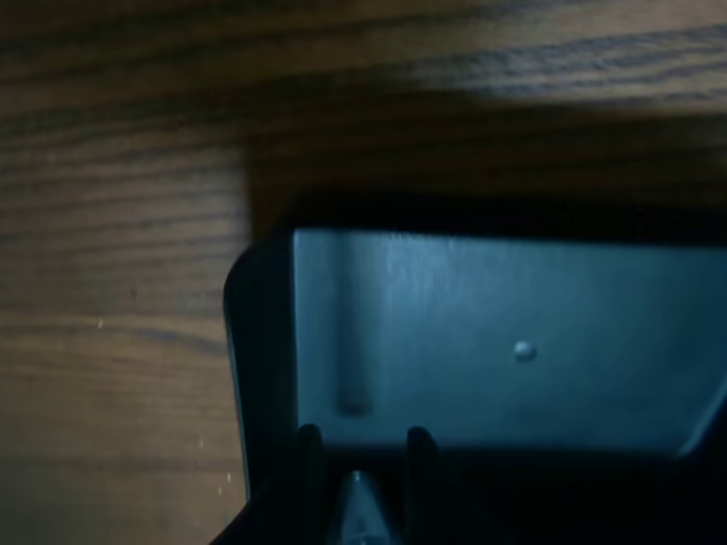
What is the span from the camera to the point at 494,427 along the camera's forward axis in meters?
0.191

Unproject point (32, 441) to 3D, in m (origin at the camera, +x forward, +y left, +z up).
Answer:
(0.196, 0.134, -0.068)

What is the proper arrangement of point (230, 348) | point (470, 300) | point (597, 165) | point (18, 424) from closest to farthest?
point (230, 348)
point (597, 165)
point (470, 300)
point (18, 424)

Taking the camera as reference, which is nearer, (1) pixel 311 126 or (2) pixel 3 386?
(1) pixel 311 126

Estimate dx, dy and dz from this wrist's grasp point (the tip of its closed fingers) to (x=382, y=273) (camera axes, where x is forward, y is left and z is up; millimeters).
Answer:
(60, -6, 36)

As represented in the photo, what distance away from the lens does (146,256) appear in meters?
0.154

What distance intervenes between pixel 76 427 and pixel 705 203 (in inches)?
9.29

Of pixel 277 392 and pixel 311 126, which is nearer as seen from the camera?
pixel 311 126

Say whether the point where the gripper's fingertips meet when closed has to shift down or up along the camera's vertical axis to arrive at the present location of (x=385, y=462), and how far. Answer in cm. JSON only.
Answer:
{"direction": "down", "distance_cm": 4.1}

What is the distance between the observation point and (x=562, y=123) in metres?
0.134

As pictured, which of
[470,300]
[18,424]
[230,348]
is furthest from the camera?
[18,424]

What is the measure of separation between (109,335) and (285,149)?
0.305 feet

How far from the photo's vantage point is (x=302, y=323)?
0.164m

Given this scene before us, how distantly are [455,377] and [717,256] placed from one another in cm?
9.3

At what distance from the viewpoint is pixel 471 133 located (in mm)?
135

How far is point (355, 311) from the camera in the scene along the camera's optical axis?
0.533 feet

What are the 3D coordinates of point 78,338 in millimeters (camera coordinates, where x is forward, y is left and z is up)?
(170, 100, -23)

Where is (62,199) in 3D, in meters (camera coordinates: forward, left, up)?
(0.144, 0.089, 0.022)

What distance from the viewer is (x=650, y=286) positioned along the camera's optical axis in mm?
160

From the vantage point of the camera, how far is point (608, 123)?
0.439ft

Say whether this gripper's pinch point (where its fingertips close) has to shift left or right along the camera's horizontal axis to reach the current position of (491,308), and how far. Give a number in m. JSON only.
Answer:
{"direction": "right", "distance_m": 0.043}

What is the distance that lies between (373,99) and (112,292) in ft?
0.343

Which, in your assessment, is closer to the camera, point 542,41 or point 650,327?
point 542,41

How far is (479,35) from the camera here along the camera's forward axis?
0.123 meters

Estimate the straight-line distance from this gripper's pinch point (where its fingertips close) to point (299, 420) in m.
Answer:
0.096

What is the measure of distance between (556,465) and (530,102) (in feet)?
0.488

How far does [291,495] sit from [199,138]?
0.333ft
